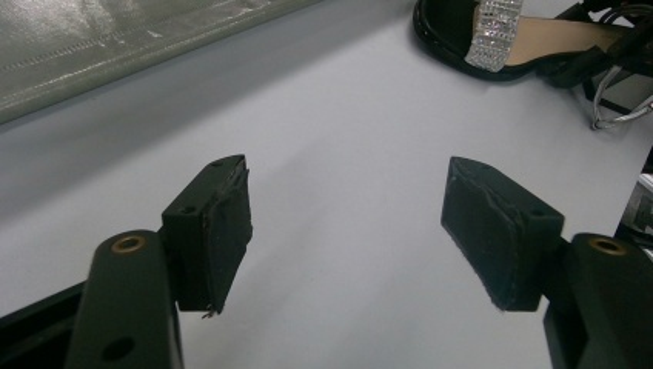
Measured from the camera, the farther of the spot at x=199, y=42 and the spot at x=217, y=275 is the spot at x=199, y=42.
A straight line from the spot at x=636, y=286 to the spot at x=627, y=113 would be 13.9 inches long.
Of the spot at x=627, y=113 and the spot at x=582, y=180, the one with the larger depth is the spot at x=627, y=113.
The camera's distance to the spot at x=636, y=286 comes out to 2.3 inches.
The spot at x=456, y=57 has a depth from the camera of 10.5 inches.
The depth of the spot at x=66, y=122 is 6.5 inches.
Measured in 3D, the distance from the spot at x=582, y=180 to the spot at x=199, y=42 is 11.7 inches.
